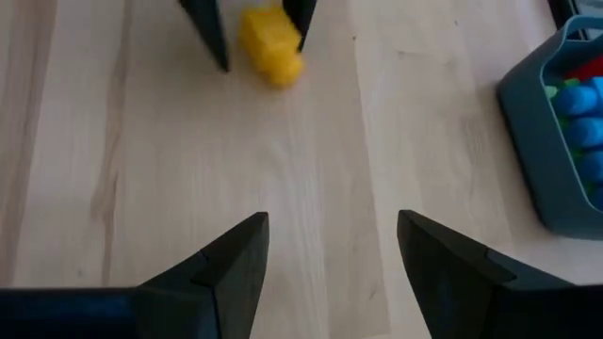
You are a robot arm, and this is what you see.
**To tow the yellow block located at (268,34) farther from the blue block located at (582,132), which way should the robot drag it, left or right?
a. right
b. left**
b

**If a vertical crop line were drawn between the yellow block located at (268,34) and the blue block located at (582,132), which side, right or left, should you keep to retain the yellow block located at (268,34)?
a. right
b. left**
b

